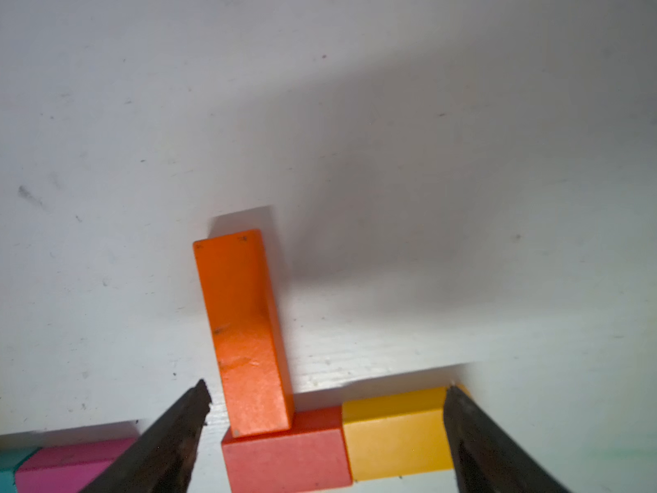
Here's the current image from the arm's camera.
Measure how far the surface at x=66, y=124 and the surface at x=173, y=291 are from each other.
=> 9.5 cm
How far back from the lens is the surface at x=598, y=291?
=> 13.6 cm
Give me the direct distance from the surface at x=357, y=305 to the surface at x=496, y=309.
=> 6.7 cm
